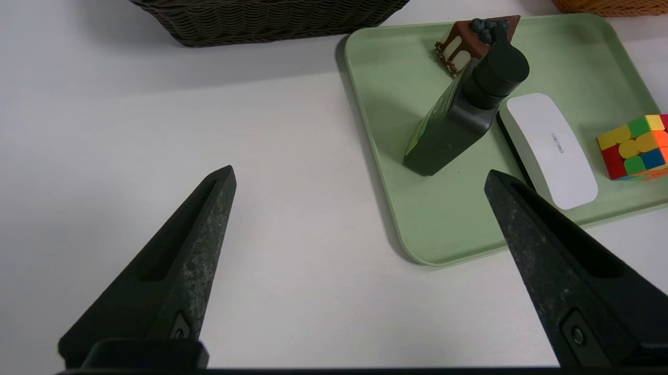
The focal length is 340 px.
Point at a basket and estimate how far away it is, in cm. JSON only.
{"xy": [205, 22], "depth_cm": 30.0}
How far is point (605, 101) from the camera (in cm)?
41.8
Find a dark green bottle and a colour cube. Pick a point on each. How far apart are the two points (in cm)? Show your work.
Dark green bottle: at (455, 124), depth ≈ 25.4 cm
Colour cube: at (634, 145), depth ≈ 35.5 cm
Gap in the image plane ≈ 22.8 cm
Depth gap = 35.5 - 25.4 = 10.1 cm
Total distance = √(gap in the image plane² + depth gap²) = √(22.8² + 10.1²) = 24.9 cm
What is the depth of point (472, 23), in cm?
35.2
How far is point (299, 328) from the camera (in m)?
0.279
